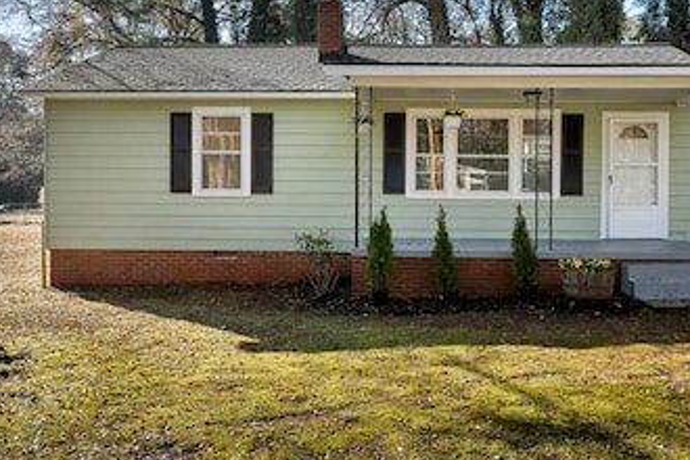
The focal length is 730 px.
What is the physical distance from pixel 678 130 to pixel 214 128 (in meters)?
7.07

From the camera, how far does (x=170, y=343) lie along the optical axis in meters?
7.62

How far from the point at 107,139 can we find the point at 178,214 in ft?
5.22

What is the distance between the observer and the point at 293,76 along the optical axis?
11644 millimetres

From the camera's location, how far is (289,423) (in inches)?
191

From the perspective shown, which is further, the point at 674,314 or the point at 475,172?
the point at 475,172

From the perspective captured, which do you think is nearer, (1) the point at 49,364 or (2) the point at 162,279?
(1) the point at 49,364

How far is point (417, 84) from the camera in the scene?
31.4 ft

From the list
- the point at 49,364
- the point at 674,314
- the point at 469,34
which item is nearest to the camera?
the point at 49,364

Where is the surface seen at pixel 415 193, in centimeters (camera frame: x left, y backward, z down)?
(-109, -1119, -57)

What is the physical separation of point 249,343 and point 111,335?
1588 mm

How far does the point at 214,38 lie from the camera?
76.6 ft

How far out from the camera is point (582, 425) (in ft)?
15.1

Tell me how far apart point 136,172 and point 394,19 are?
520 inches

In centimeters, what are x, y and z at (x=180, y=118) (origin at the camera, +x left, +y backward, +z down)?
(250, -1133, -173)

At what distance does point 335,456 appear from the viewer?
4262 mm

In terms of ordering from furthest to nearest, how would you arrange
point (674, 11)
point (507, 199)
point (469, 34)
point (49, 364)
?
point (469, 34) > point (674, 11) > point (507, 199) > point (49, 364)

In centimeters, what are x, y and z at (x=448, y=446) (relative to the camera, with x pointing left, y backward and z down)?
(-62, -432, 127)

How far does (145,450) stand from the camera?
14.7 ft

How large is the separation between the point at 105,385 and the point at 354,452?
257cm

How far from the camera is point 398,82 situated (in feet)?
31.1

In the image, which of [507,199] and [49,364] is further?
[507,199]

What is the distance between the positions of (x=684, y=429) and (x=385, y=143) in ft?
24.1
